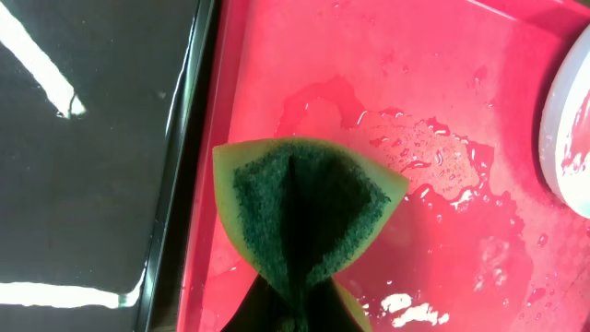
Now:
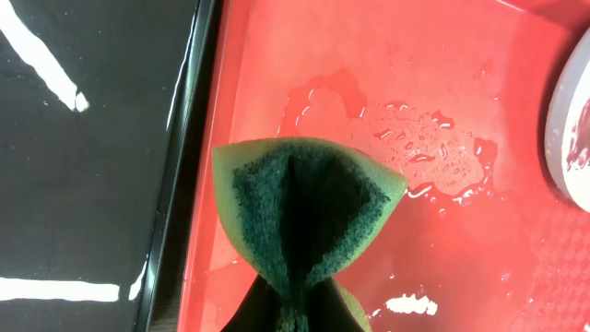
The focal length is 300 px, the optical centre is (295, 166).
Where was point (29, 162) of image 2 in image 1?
[28, 171]
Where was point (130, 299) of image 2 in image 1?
[128, 306]
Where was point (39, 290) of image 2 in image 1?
[37, 298]
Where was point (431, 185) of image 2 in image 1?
[427, 191]
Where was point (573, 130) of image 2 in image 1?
[567, 136]
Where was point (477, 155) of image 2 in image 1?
[472, 161]
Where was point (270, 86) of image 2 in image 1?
[267, 94]
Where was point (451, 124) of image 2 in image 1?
[446, 131]
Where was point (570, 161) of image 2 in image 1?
[564, 166]
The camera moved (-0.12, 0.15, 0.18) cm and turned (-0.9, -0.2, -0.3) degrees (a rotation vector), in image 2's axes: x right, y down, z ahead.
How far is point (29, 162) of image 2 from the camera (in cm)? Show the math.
In image 1: (28, 171)
Lens distortion: small
With the camera's turn undone = (28, 171) rotated by (0.9, 0.2, 0.3) degrees = (30, 165)
Disparity in y = 165 − 162 = 3 px, too small to triangulate
Estimated depth ≈ 13.1 cm
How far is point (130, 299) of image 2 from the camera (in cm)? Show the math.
In image 1: (128, 306)
Lens distortion: small
With the camera's turn undone = (128, 306) rotated by (0.9, 0.2, 0.3) degrees = (130, 299)
Disparity in x = 130 − 130 = 0 px, too small to triangulate
Estimated depth ≈ 15.6 cm
